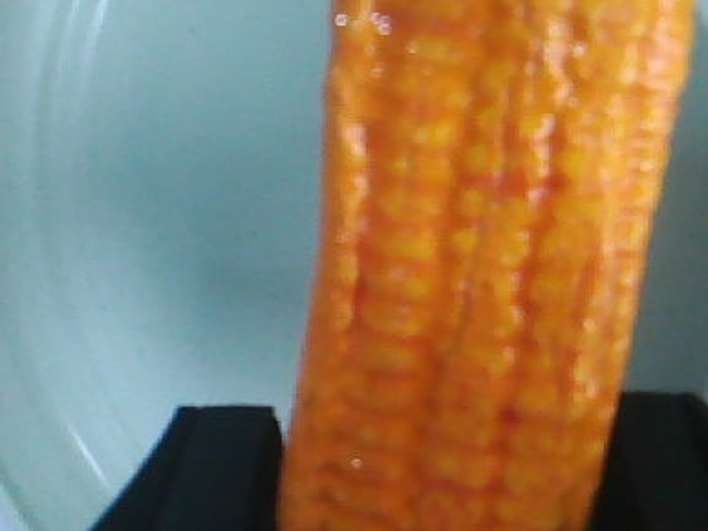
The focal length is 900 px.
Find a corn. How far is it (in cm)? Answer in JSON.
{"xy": [494, 266], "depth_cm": 9.6}
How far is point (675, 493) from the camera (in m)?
0.100
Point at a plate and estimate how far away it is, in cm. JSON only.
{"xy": [94, 173], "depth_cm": 18.2}
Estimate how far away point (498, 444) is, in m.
0.098
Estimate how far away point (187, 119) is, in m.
0.176
